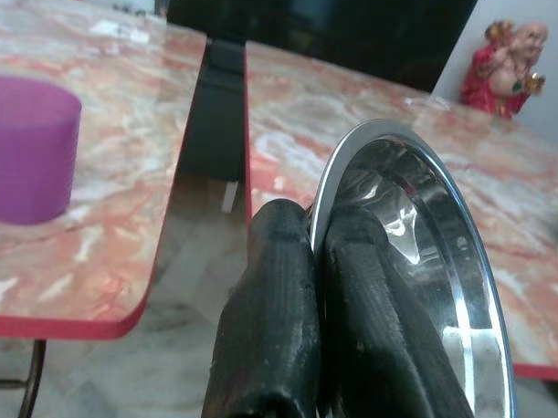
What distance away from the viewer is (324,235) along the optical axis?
0.087 m

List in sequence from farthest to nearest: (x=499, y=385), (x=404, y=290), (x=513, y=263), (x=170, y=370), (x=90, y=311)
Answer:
1. (x=170, y=370)
2. (x=513, y=263)
3. (x=90, y=311)
4. (x=499, y=385)
5. (x=404, y=290)

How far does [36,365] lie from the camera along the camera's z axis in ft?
2.396

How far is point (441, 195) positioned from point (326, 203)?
0.111m

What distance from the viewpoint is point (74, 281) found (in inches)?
9.08

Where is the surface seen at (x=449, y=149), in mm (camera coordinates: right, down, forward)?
(303, -106, 649)

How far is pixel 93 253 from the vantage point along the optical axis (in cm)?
25.3

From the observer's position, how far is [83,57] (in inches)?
21.53

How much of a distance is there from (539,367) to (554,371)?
17 millimetres

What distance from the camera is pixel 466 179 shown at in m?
0.544

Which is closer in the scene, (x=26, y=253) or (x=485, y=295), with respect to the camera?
(x=485, y=295)

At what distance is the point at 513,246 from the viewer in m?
0.414

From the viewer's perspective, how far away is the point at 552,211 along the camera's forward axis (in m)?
0.544

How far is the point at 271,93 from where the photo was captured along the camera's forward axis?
0.617 meters

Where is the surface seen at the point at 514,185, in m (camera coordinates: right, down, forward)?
(0.381, -0.038, 0.588)

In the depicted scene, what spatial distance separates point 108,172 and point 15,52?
1.020 feet

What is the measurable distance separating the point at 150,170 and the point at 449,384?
337 mm

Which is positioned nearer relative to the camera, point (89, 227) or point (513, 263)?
point (89, 227)

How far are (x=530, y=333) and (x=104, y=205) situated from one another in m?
0.360

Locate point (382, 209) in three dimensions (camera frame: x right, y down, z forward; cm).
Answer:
(4.8, 0.0, 17.3)

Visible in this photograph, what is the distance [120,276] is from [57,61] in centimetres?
41.1

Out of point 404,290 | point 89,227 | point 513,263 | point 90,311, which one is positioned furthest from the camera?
point 513,263

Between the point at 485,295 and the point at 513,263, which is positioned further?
the point at 513,263
